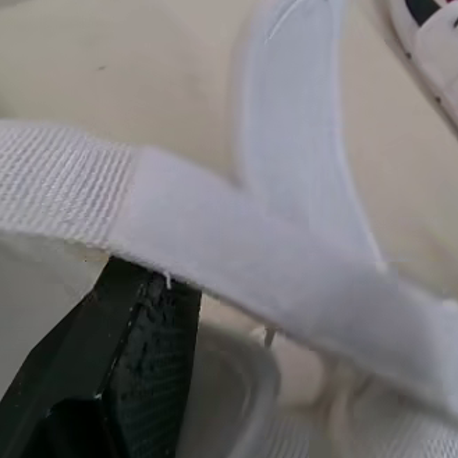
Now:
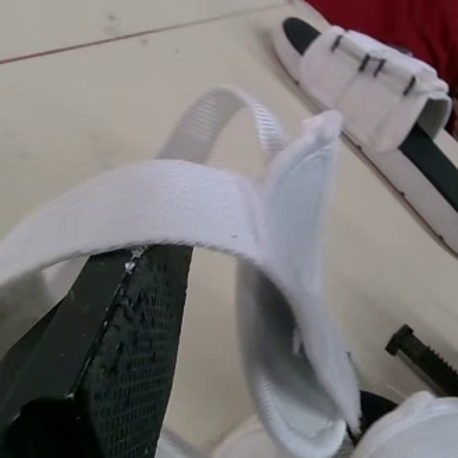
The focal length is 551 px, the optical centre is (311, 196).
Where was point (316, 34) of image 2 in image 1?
[437, 7]
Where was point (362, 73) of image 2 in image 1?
out of view
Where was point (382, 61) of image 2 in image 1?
out of view
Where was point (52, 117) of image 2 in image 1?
[147, 31]
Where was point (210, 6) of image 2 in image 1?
out of view
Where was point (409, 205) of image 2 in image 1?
out of view
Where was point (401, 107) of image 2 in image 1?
out of view
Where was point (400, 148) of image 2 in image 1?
out of view
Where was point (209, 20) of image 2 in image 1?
out of view
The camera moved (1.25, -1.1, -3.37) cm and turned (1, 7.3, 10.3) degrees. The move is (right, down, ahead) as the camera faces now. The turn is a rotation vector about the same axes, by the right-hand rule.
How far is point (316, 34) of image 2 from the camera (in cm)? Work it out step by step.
Match in image 1: (437, 7)
Lens distortion: small
Without the rotation = (437, 7) rotated by (-1, -7.3, -10.3) degrees = (331, 8)
Parallax in y = 8 - 34 = -26 px
Pixels from centre = 8 - 196 = -188 px
Depth = (focal length * move down - pixels from centre * move ahead) / parallax = (551 * (-1.1) - (-188) * (-3.37)) / (-26) = (-606.1 - 633.56) / (-26) = -1239.66 / (-26) = 47.7 cm
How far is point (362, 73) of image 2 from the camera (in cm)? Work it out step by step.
Match in image 1: out of view, so can't triangulate
Depth: about 42.1 cm
